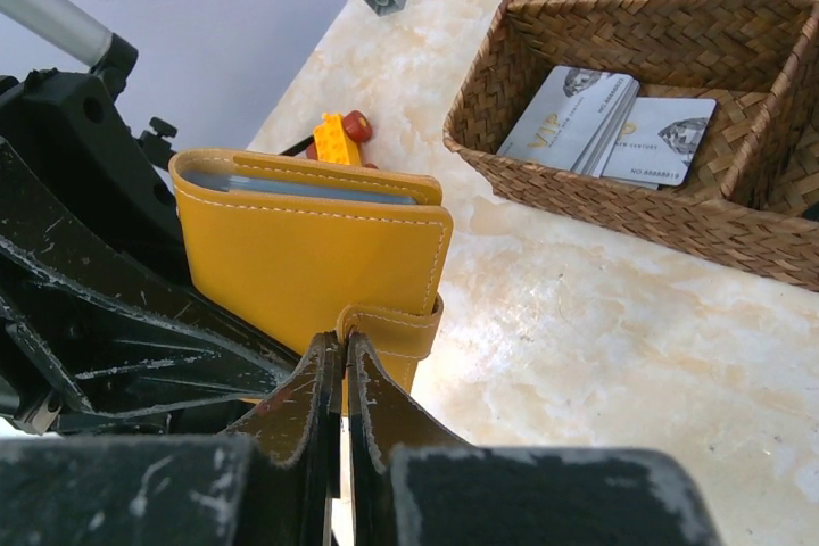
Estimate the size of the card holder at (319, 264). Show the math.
Actual size: about 7.2 cm
Edges: (187, 250), (437, 286)
Size in pixels = sqrt((437 - 187)^2 + (286 - 250)^2) = 253 px
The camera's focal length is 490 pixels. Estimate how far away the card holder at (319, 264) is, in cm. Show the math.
Distance from the camera = focal length * actual size / size in pixels = 490 * 7.2 / 253 = 13.9 cm
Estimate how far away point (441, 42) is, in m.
0.425
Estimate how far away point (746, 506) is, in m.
0.221
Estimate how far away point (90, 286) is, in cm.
13.3
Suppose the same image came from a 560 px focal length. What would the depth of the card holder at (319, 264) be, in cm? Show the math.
Distance from the camera = focal length * actual size / size in pixels = 560 * 7.2 / 253 = 15.9 cm
